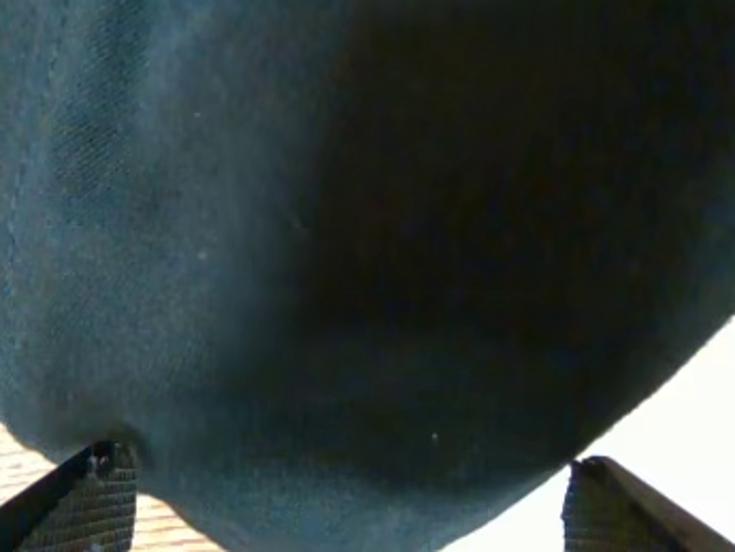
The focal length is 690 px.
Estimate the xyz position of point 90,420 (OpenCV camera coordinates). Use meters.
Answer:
(-0.051, 0.027, 0.128)

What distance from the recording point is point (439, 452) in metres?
0.12

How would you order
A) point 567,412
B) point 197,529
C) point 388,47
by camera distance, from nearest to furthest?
point 388,47 < point 567,412 < point 197,529

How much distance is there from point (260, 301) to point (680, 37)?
0.242ft

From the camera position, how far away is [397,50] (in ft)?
0.32

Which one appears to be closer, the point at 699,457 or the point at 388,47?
the point at 388,47

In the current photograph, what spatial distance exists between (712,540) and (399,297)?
5.6 centimetres

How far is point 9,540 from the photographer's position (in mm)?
66

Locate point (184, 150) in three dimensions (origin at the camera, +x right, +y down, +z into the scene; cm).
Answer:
(-3.0, -2.0, 11.0)

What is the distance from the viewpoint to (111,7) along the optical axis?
0.339 ft

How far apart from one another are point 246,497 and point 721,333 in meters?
0.09

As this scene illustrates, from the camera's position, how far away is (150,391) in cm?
12.3

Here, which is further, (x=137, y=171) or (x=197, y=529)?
(x=197, y=529)

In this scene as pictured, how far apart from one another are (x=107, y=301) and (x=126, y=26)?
4.6 cm

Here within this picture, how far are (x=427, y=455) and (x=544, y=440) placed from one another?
20mm

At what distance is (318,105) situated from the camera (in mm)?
102

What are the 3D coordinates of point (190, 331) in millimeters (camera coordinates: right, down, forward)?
(-30, 9, 118)

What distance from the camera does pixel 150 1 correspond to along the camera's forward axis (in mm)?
102

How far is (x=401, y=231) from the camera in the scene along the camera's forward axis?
0.11 metres

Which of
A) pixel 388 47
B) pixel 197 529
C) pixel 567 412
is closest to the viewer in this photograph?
pixel 388 47

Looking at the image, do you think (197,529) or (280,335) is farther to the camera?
(197,529)

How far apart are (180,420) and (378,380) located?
0.04 m

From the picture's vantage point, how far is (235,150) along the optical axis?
108mm
